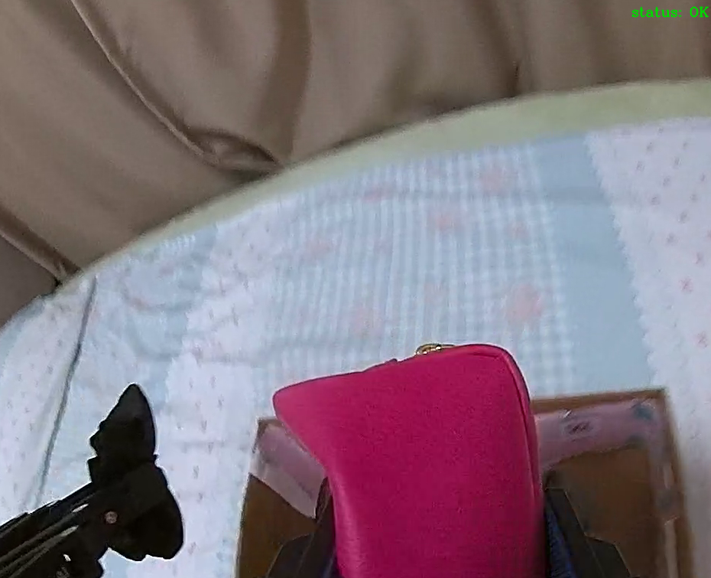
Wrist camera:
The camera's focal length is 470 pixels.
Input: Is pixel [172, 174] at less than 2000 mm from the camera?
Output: yes
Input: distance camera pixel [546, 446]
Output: 303 mm
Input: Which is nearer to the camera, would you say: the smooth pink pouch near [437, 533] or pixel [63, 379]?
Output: the smooth pink pouch near [437, 533]
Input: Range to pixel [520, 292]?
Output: 440 mm
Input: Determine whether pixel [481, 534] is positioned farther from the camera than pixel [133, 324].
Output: no
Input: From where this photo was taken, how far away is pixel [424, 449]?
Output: 94 mm
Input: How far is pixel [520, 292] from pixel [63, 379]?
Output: 855 mm
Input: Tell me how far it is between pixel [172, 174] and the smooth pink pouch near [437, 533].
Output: 906 mm
